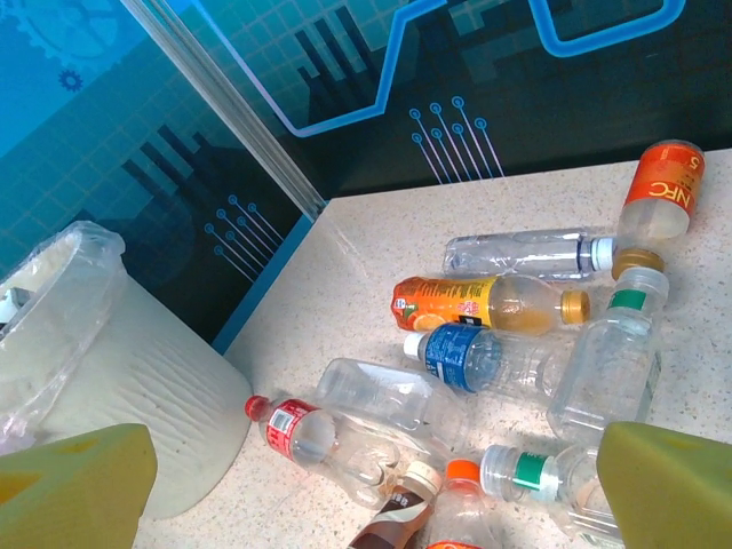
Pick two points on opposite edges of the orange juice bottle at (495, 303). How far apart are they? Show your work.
Real span ~ 20.2 cm
Edge pixels: (392, 300), (589, 306)
Apparent span = sqrt((589 - 392)**2 + (306 - 300)**2) = 197 px
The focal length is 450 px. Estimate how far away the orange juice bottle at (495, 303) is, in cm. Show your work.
Distance from the camera = focal length * real span / apparent span = 450 * 20.2 / 197 = 46.1 cm
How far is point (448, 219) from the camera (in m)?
0.66
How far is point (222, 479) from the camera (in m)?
0.56
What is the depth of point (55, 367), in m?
0.42
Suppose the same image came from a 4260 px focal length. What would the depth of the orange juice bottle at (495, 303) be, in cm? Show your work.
Distance from the camera = focal length * real span / apparent span = 4260 * 20.2 / 197 = 436.8 cm
